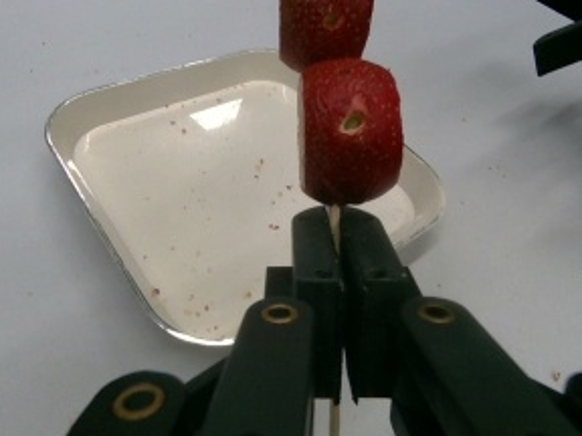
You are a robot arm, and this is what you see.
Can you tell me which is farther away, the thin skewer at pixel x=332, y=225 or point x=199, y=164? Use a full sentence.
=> Comparing the thin skewer at pixel x=332, y=225 with point x=199, y=164, the object at greater depth is point x=199, y=164.
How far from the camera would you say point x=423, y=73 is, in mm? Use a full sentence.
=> Point x=423, y=73 has a depth from the camera of 315 millimetres.
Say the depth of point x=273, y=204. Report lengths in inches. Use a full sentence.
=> Measured from the camera, point x=273, y=204 is 8.2 inches away.
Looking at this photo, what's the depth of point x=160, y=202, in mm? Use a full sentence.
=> The distance from the camera to point x=160, y=202 is 199 millimetres.
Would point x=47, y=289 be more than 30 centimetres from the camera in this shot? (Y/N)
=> N
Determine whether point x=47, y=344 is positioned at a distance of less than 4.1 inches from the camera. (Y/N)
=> N
